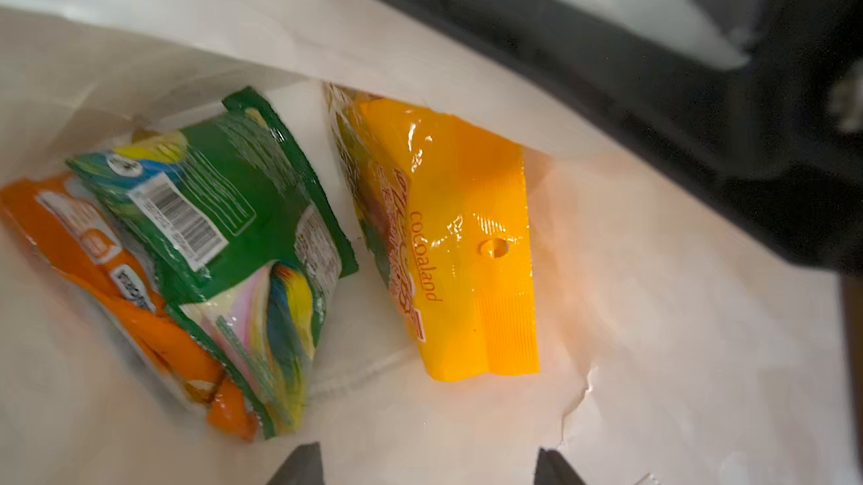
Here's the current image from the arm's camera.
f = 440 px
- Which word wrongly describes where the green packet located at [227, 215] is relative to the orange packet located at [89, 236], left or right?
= left
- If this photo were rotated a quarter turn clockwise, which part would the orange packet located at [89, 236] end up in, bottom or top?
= top
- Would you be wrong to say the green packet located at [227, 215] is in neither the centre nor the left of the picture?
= yes
